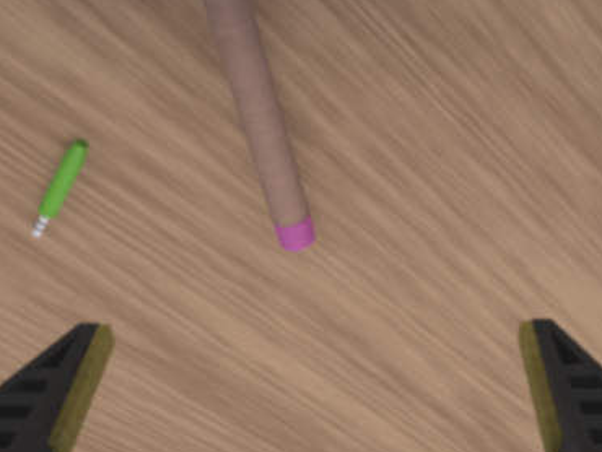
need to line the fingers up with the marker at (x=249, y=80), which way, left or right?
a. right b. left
b
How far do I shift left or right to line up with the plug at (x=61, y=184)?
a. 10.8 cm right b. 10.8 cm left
b
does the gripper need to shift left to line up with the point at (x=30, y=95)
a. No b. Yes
b
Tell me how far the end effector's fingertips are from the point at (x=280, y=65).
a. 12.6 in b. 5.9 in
b
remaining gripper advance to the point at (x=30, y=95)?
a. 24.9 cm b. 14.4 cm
b
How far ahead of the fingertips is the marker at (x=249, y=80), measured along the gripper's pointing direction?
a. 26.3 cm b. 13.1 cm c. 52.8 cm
b
